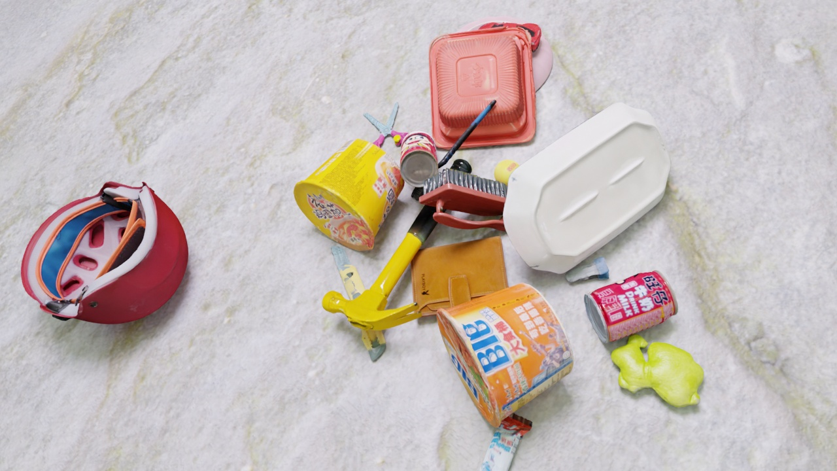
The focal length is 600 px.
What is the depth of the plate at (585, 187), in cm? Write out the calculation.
Edges: (510, 240), (661, 137)
Physical size: about 23.6 cm
Apparent size = sqrt((661 - 510)^2 + (240 - 137)^2) = 183 px
Distance = focal length * physical size / apparent size = 600 * 23.6 / 183 = 77.4 cm
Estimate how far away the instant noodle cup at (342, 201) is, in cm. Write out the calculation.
Edges: (317, 229), (394, 162)
Physical size: about 14.7 cm
Apparent size = sqrt((394 - 317)^2 + (229 - 162)^2) = 102 px
Distance = focal length * physical size / apparent size = 600 * 14.7 / 102 = 86.5 cm
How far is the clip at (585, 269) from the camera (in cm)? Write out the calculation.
Edges: (565, 275), (608, 270)
Physical size: about 5.9 cm
Apparent size = sqrt((608 - 565)^2 + (275 - 270)^2) = 43 px
Distance = focal length * physical size / apparent size = 600 * 5.9 / 43 = 82.3 cm
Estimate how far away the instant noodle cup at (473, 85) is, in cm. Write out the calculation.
Edges: (483, 29), (483, 146)
Physical size: about 17.8 cm
Apparent size = 146 - 29 = 117 px
Distance = focal length * physical size / apparent size = 600 * 17.8 / 117 = 91.3 cm
